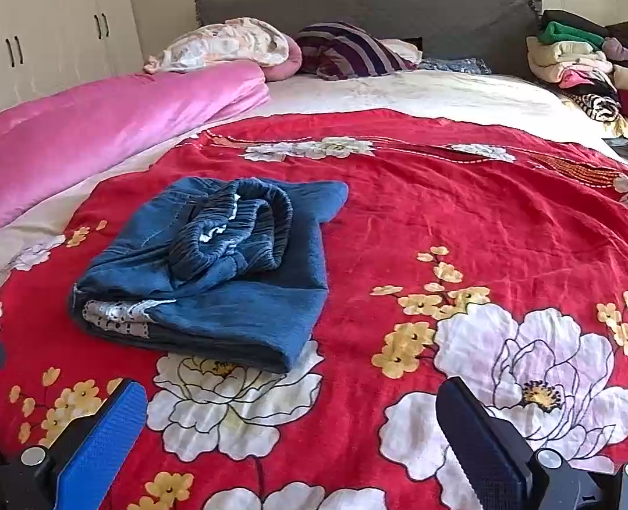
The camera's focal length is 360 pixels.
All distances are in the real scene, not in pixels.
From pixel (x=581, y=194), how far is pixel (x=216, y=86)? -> 0.869 meters.
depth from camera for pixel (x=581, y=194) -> 0.325 meters.
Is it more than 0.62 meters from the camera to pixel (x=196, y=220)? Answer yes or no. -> No.
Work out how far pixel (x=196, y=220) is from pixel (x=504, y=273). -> 0.249 meters.
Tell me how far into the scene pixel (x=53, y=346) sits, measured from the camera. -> 0.235 meters.
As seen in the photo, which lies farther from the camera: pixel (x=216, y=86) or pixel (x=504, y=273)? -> Pixel (x=216, y=86).
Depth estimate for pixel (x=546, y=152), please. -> 0.471 meters.
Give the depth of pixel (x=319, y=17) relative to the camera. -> 1.819 meters.
